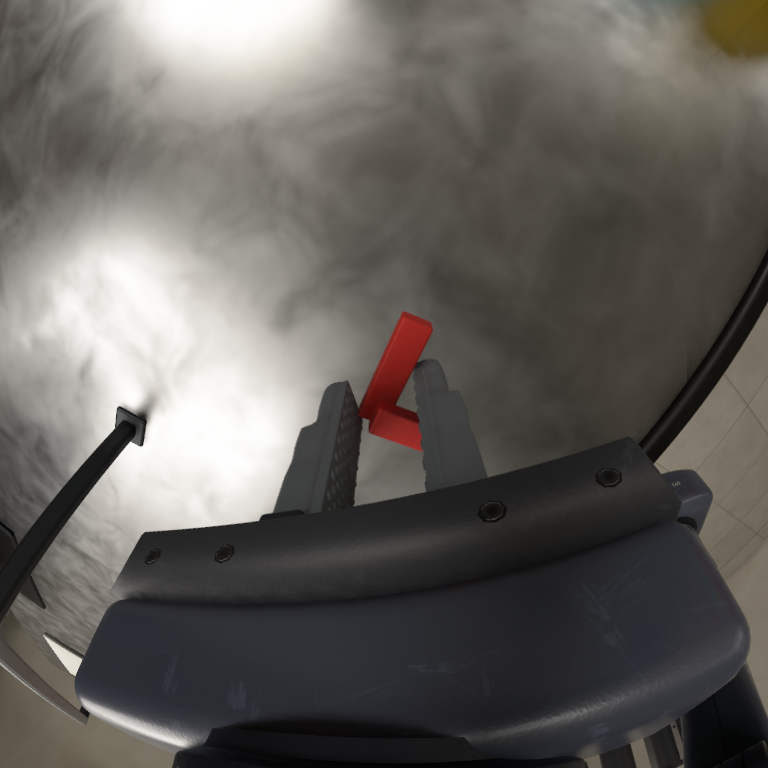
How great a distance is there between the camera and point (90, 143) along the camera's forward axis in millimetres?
182

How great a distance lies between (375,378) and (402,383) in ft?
0.03

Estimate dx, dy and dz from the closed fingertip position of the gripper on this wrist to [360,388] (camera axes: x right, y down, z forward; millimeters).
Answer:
(-18, 0, 114)

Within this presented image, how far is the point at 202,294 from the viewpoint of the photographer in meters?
0.24

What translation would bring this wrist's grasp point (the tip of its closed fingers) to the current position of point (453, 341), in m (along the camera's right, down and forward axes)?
(0.045, -0.032, 0.097)

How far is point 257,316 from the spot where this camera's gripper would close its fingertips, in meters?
0.13

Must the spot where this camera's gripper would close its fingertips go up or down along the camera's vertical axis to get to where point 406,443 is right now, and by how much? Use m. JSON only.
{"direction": "down", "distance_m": 0.020}

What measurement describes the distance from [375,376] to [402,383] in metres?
0.01

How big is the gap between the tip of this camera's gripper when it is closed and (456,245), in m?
0.12

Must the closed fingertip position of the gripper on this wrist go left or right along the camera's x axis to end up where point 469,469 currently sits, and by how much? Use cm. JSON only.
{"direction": "right", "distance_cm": 1.9}

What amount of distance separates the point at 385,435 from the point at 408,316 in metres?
0.05

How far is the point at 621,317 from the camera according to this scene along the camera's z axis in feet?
0.79

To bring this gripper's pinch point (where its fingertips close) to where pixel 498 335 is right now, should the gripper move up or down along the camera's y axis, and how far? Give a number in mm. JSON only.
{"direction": "up", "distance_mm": 36}

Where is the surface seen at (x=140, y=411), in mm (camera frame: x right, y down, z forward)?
(-207, 23, 283)

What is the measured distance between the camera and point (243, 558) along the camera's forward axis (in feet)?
0.21

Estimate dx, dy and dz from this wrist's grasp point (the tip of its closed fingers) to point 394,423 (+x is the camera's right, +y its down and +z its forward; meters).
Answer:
(0.003, 0.011, -0.012)

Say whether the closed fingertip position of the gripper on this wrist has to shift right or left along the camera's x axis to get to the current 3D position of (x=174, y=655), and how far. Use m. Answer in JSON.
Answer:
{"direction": "left", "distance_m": 0.035}

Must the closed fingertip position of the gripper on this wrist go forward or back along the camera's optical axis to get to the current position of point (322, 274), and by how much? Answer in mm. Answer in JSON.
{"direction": "forward", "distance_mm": 77}

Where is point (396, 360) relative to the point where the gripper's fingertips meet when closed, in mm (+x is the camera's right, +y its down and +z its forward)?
(3, -12, -16)

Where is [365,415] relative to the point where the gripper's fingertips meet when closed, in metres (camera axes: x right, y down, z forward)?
(-0.008, 0.009, -0.004)
